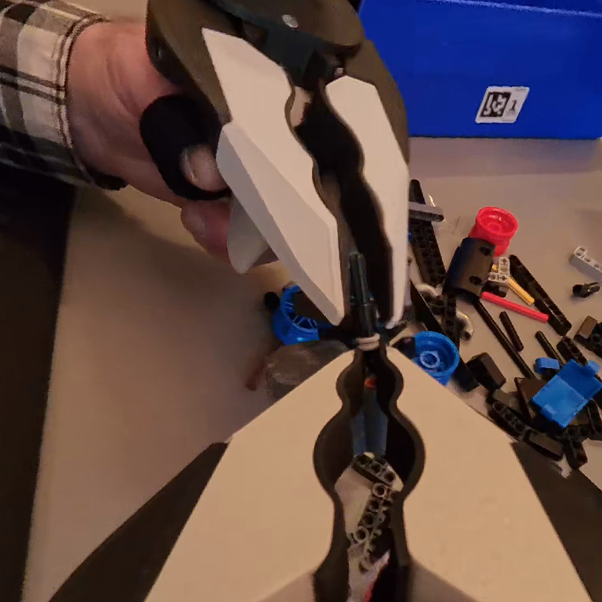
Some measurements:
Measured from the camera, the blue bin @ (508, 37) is 14.9 inches away.
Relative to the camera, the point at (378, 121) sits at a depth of 7.5 inches.
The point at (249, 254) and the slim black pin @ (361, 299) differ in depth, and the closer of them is the slim black pin @ (361, 299).
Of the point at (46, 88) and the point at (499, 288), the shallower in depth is the point at (46, 88).
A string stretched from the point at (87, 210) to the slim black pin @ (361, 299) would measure 9.9 inches.
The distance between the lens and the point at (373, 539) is 7.9 inches.
